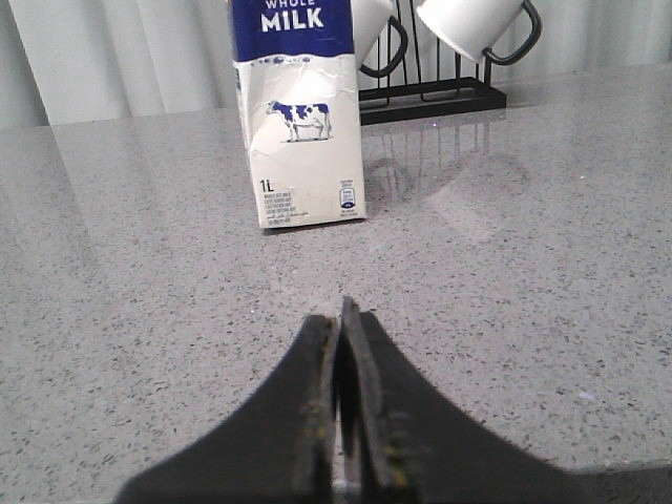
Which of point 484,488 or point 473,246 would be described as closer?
point 484,488

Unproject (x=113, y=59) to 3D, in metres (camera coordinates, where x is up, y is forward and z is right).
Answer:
(0.241, 0.733, -0.312)

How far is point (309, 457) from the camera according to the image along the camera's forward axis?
0.060 m

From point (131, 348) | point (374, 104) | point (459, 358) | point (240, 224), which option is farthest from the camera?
point (374, 104)

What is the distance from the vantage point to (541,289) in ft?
0.866

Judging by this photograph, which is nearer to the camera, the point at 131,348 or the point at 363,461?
the point at 363,461

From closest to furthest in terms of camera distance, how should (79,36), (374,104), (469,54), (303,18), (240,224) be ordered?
1. (303,18)
2. (240,224)
3. (469,54)
4. (374,104)
5. (79,36)

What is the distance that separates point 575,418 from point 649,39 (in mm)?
703

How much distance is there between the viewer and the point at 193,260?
12.99 inches

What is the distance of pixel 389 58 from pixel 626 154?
0.285m

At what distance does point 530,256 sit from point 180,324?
19.5 centimetres

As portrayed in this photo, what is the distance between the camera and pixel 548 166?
1.372 ft

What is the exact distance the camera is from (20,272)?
34.0 cm

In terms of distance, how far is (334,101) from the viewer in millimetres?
317

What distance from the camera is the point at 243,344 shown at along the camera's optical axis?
24.7cm

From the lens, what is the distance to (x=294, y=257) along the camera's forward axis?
321 millimetres

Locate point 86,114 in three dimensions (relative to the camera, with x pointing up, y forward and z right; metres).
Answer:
(0.168, 0.757, -0.362)

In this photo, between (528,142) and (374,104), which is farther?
(374,104)

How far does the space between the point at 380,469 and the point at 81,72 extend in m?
0.805

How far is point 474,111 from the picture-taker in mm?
590

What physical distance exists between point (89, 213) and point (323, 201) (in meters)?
0.207

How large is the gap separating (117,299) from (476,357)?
0.199 meters

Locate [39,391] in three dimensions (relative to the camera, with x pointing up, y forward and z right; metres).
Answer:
(-0.071, 0.232, -0.132)
